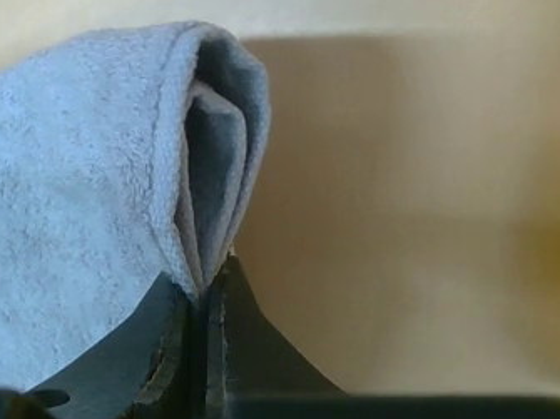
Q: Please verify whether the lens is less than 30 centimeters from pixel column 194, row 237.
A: yes
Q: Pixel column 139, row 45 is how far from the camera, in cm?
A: Somewhere near 15 centimeters.
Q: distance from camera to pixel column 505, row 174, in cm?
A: It's about 18 centimeters away.
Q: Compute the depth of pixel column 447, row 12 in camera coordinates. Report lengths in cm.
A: About 17 centimeters from the camera.
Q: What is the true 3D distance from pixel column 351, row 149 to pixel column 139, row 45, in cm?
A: Estimated: 7 centimeters.
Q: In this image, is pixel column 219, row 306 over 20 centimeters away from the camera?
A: no
